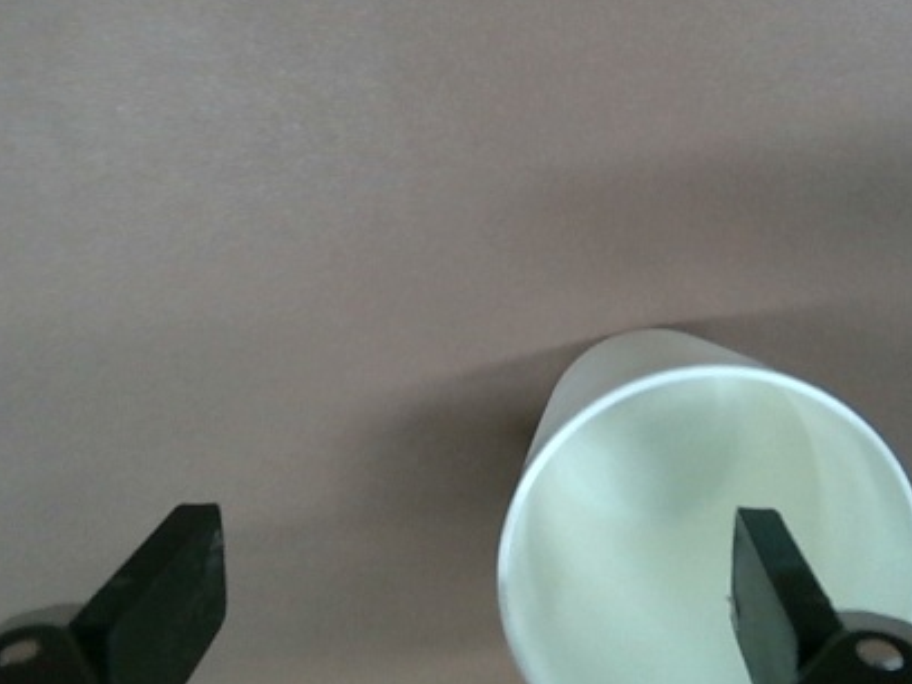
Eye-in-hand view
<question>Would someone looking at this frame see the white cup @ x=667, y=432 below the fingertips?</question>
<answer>no</answer>
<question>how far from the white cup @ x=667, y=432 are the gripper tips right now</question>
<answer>approx. 8.5 centimetres</answer>
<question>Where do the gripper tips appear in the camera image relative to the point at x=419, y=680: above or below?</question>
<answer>above</answer>
